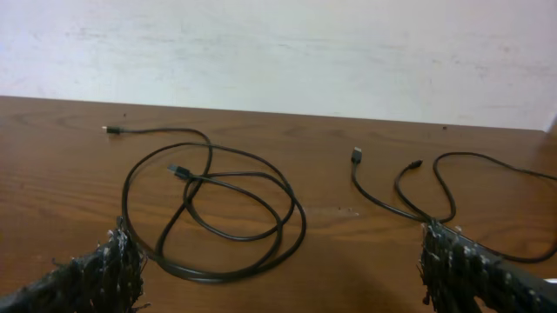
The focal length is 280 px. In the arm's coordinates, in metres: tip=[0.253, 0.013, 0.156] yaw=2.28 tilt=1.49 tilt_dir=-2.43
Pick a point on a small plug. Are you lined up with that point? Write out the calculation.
Small plug: at (357, 152)
Where the gripper would land, going straight down: below the picture
Gap right in the picture ≈ 0.138 m
Gap up in the picture ≈ 0.350 m
Picture right, in the arm's axes = (cos(yaw), sin(yaw)) = (cos(2.28), sin(2.28)) = (-0.651, 0.759)
Picture up, in the arm's axes = (-sin(yaw), cos(yaw)) = (-0.759, -0.651)
Move = gap right × picture right + gap up × picture up = 0.138 × (-0.651, 0.759) + 0.350 × (-0.759, -0.651) = (-0.355, -0.123) m
Target = tip + move = (0.253, 0.013) + (-0.355, -0.123) = (-0.102, -0.110) m
Distance to move = √((-0.355)² + (-0.123)²) = 0.376 m
Lined up (within 0.02 m)? 0.376 ≥ 0.02, so no
